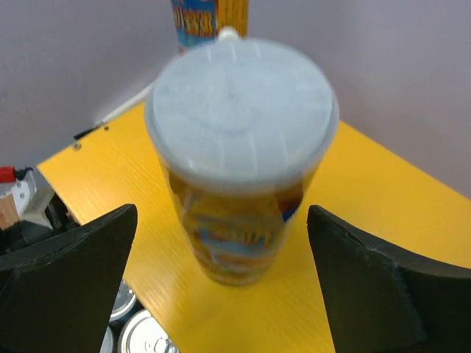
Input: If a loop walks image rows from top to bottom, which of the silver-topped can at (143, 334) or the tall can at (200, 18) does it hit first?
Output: The tall can
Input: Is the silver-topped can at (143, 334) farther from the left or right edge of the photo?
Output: Right
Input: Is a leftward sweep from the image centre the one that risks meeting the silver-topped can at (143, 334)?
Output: Yes
